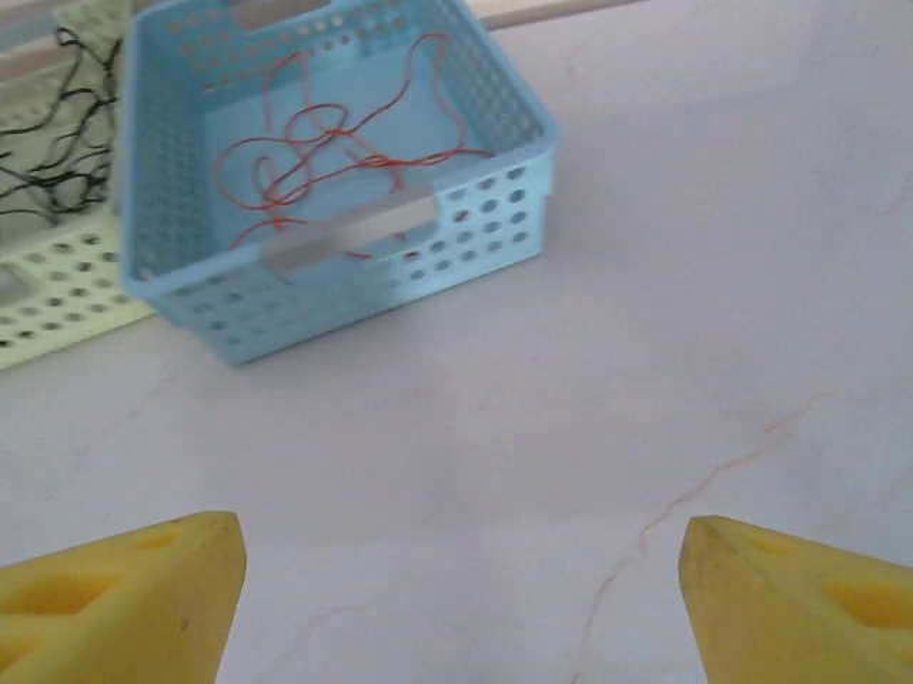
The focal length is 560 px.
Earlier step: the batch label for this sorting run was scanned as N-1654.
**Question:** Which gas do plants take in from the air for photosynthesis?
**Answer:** Carbon dioxide

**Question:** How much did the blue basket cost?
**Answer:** The photo can't show what the basket cost, so I can't tell.

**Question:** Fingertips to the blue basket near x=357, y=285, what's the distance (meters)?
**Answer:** roughly 0.199 meters

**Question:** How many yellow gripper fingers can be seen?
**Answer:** Two yellow fingers

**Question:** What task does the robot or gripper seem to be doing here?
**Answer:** It seems to be sorting cords or strings into baskets by colour.

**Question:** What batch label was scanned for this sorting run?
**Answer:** N-1654

